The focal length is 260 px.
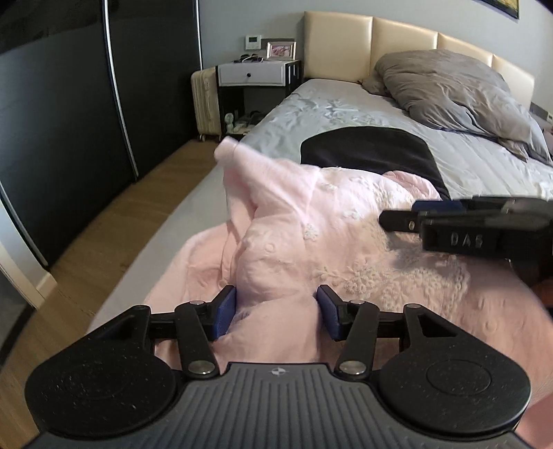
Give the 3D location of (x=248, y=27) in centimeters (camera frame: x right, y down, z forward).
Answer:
(-22.8, -155.1, 151.5)

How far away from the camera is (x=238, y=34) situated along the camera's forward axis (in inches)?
61.61

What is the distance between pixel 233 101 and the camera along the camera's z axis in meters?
1.778

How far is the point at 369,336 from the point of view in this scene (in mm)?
73

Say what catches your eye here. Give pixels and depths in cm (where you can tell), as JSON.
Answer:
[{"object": "folded black garment", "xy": [363, 152], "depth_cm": 39.2}, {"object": "pink garment", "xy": [311, 235]}, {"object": "white-fronted nightstand", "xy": [254, 74], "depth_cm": 142.3}, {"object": "cream suitcase", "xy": [205, 100], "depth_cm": 164.1}, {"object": "bed", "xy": [346, 111], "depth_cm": 94.2}, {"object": "grey pillow", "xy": [456, 90], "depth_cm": 84.1}]

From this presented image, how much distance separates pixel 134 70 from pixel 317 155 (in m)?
1.388

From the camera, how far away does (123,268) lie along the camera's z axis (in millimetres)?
930

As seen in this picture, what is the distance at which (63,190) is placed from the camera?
2.913 feet

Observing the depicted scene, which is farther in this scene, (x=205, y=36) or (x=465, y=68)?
(x=205, y=36)

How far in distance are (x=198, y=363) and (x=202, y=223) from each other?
1.243 feet

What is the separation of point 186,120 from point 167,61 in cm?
50.6

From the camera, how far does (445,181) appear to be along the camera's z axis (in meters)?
0.525

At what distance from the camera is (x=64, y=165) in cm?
86.5

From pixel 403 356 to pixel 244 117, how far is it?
209.3 centimetres

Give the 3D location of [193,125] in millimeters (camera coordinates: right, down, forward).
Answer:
(-681, -841, 1864)

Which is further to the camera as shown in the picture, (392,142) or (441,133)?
(441,133)

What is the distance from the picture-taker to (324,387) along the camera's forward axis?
5.4 cm

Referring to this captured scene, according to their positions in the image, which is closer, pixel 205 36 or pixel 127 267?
pixel 127 267
